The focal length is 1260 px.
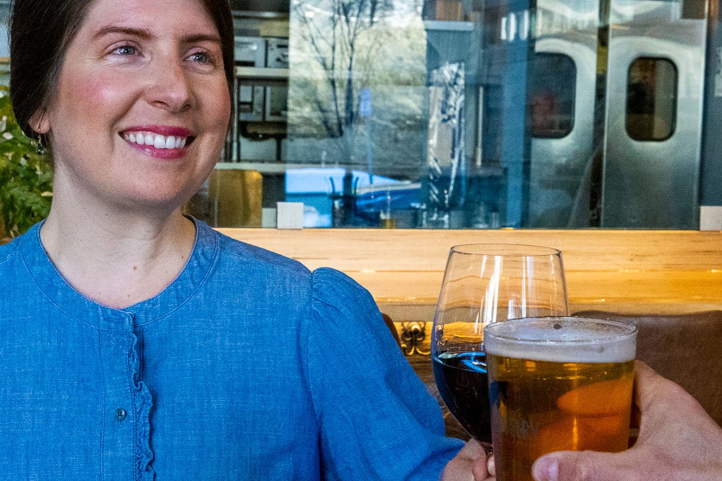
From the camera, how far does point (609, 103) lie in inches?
204

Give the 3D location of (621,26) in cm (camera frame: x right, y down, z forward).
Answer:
(105, -87, 518)

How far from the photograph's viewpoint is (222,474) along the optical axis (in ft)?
4.76

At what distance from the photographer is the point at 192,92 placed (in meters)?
1.51

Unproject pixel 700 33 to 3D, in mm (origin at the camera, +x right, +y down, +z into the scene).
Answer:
(1404, -854, 5300)

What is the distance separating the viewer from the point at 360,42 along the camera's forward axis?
488 centimetres

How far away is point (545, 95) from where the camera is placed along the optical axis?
16.7 ft

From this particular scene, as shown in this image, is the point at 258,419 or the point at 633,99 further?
the point at 633,99

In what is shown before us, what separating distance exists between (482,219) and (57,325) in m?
3.52

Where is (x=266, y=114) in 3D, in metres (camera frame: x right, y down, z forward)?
(-0.36, -0.48, 4.79)

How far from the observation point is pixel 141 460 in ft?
4.63

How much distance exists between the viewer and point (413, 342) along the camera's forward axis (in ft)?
9.50

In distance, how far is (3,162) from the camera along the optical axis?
3.11m

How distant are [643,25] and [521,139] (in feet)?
2.36

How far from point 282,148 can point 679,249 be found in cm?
151

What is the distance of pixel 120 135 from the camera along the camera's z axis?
1.48 metres

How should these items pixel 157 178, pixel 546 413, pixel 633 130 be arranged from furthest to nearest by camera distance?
pixel 633 130
pixel 157 178
pixel 546 413

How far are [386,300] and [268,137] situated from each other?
2.10 meters

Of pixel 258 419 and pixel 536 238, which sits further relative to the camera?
pixel 536 238

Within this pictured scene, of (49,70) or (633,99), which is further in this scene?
(633,99)

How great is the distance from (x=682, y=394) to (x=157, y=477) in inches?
25.8

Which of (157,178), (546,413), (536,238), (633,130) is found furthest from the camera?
(633,130)

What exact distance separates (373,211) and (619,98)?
1180 mm
